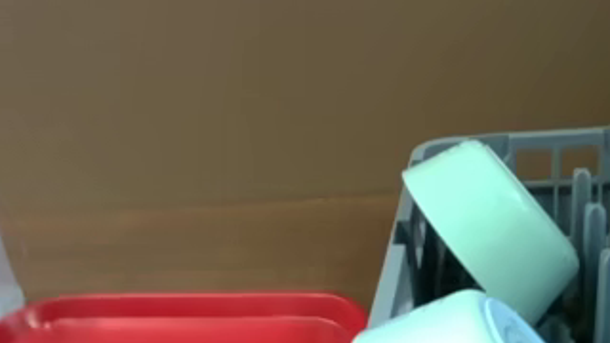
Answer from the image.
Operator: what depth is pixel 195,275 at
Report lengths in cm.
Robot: approximately 54.4 cm
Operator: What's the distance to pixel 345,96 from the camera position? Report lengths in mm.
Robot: approximately 607 mm
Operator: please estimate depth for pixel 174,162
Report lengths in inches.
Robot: approximately 26.5 in
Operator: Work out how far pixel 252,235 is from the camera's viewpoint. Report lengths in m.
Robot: approximately 0.596 m
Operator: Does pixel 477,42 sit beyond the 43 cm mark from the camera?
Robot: yes
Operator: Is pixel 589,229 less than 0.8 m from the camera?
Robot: yes
